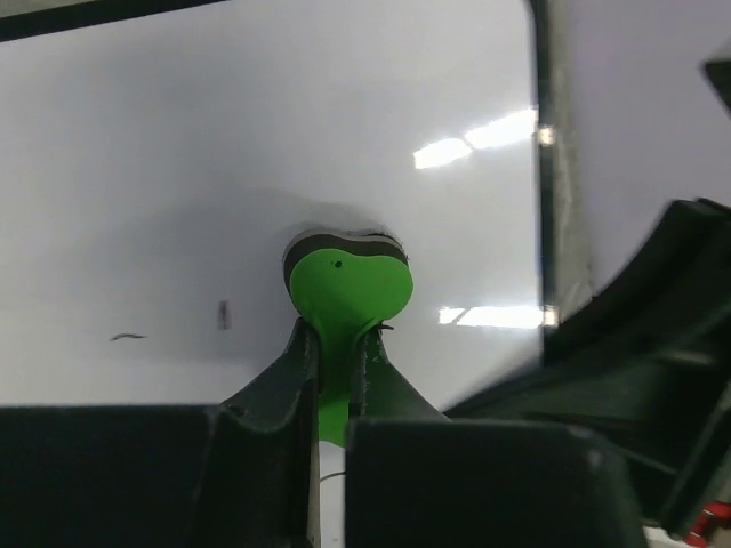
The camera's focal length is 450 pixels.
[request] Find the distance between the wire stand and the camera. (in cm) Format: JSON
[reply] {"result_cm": null}
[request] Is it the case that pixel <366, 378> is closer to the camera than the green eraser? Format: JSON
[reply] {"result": true}
